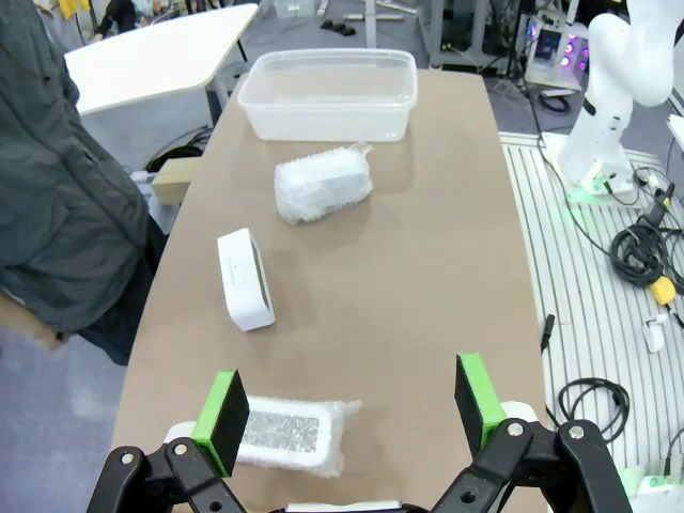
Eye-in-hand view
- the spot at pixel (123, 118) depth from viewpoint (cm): 239.4
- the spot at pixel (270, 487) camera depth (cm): 42.1
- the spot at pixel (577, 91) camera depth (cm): 238.4
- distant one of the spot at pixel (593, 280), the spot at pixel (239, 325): spot at pixel (593, 280)
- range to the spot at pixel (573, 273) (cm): 70.1
